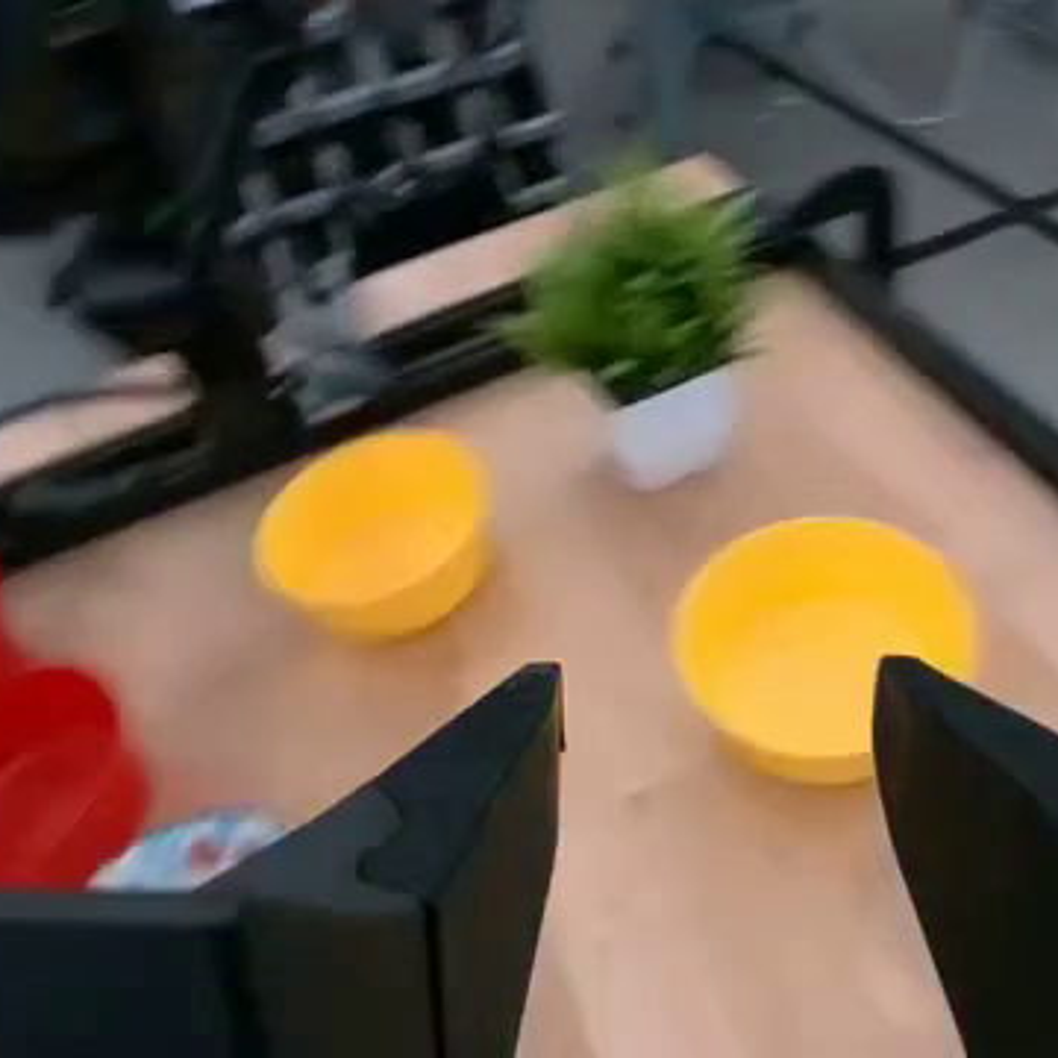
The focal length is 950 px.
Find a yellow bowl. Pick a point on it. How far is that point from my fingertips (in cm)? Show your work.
Where the fingertips would meet: pixel (712, 696), depth ≈ 10.9 cm
Yellow bowl: pixel (368, 539), depth ≈ 51.6 cm
Ahead = object depth - fingertip depth = 51.6 - 10.9 = 40.7 cm
Right of the fingertips ≈ -14.7 cm
Down from the fingertips ≈ -1.6 cm
Total distance = √(ahead² + right² + down²) = √(40.7² + (-14.7)² + (-1.6)²) = 43.3 cm
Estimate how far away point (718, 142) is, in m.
2.658
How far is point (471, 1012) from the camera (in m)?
0.068
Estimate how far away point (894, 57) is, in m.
2.869
